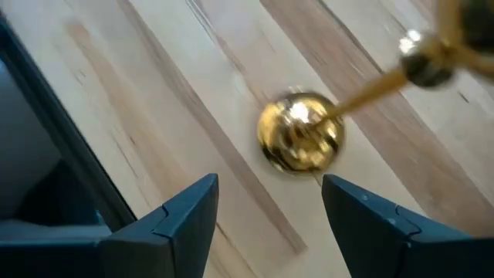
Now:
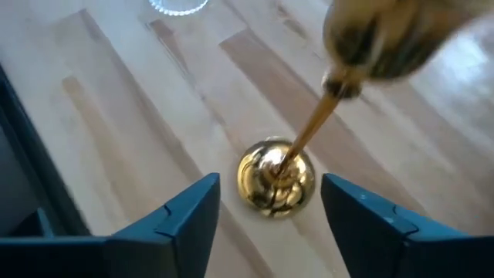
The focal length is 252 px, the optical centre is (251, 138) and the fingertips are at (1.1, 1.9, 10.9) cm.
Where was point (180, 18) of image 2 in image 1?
out of view
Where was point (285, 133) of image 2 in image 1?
[314, 84]
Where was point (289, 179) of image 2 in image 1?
[317, 139]
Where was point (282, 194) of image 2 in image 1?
[306, 154]
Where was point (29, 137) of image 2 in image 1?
[39, 85]
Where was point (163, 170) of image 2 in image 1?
[178, 121]
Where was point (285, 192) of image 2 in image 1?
[309, 153]
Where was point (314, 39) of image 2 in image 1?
out of view
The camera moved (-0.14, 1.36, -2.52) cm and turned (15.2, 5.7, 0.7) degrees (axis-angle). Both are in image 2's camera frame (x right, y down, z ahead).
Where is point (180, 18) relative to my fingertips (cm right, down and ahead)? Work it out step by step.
In image 1: out of view, so can't triangulate
Depth ≈ 27.6 cm
Right of the camera ≈ -7.9 cm
Down from the camera ≈ -13.3 cm
Offset = (right, down, depth) - fingertips = (-7.9, -13.3, 27.6) - (1.1, 1.9, 10.9) = (-9.0, -15.2, 16.7) cm
Would closing now pinch that exact spot? no
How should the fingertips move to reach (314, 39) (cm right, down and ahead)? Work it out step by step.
In image 1: out of view, so can't triangulate
Depth ≈ 27.5 cm
Right of the camera = (x - centre x) × depth / focal length = (314 - 251) × 27.5 / 252 = 6.9 cm
Down from the camera = (y - centre y) × depth / focal length = (39 - 138) × 27.5 / 252 = -10.8 cm
Offset = (right, down, depth) - fingertips = (6.9, -10.8, 27.5) - (1.1, 1.9, 10.9) = (5.8, -12.7, 16.6) cm
Would closing now pinch that exact spot? no
